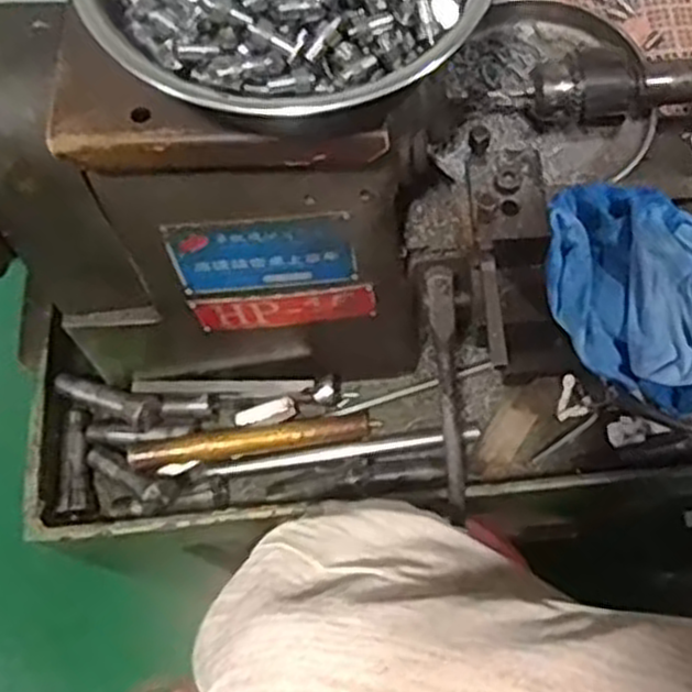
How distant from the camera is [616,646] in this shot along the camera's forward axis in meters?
0.37

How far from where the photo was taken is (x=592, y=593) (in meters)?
1.19

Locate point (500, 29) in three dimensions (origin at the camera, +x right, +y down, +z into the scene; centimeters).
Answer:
(10.0, -20.3, 53.9)

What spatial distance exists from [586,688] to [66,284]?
0.36 m

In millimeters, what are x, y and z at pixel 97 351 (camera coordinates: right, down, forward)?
(-163, 4, 610)

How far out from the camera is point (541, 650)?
354mm

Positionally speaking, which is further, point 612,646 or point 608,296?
point 608,296

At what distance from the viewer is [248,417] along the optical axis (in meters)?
0.64

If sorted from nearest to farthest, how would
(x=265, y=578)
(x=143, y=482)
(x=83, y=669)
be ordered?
(x=265, y=578) → (x=143, y=482) → (x=83, y=669)

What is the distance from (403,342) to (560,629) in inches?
11.17

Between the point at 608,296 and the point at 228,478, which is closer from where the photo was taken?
the point at 608,296

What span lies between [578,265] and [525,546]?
0.86 meters

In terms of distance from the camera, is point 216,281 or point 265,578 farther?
point 216,281

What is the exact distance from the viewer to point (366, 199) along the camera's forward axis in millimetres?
453

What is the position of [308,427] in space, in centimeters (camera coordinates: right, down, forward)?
(-2.3, 5.8, 61.2)

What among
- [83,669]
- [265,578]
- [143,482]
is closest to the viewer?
[265,578]

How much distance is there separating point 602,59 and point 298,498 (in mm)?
338

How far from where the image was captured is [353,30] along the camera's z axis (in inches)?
13.17

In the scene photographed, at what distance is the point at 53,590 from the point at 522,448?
3.255 ft

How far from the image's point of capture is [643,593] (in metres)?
1.19

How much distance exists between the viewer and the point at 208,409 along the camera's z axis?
638 millimetres

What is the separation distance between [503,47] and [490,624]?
0.36 metres

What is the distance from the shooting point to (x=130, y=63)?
1.120ft
